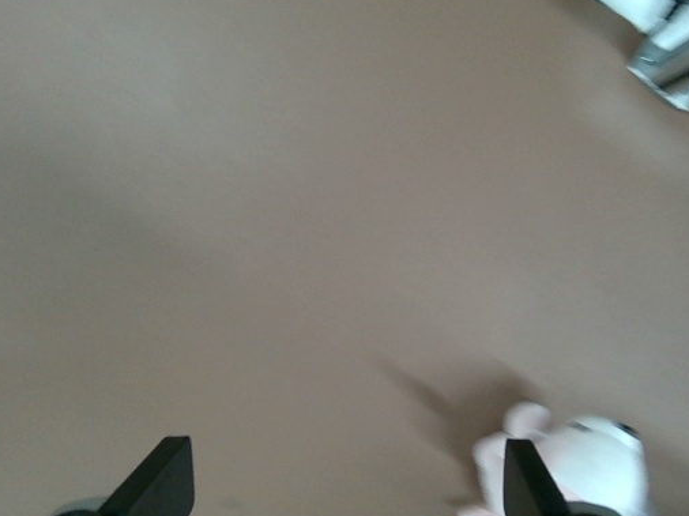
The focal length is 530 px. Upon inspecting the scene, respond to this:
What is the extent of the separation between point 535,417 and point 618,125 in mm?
332

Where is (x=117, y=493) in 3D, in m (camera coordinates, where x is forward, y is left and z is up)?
(0.121, 0.051, -0.053)

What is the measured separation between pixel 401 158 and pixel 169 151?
0.799 ft

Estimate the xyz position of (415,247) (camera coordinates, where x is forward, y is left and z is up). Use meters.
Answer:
(0.568, -0.078, 0.012)

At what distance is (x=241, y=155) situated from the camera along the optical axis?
56.7 cm

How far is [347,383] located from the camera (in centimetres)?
57.1

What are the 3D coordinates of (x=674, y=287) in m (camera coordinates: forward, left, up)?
(0.567, -0.373, -0.034)

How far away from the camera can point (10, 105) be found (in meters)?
0.57

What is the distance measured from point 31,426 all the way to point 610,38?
75.0 cm

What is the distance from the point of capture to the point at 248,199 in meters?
0.57

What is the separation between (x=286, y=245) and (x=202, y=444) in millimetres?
232

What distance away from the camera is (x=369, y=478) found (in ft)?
1.88

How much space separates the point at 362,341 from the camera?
570mm

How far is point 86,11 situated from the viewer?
565 millimetres

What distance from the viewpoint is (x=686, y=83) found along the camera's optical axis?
20.25 inches

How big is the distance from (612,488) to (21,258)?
60.6cm

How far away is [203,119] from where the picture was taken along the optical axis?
22.31 inches

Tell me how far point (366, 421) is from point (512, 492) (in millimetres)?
451
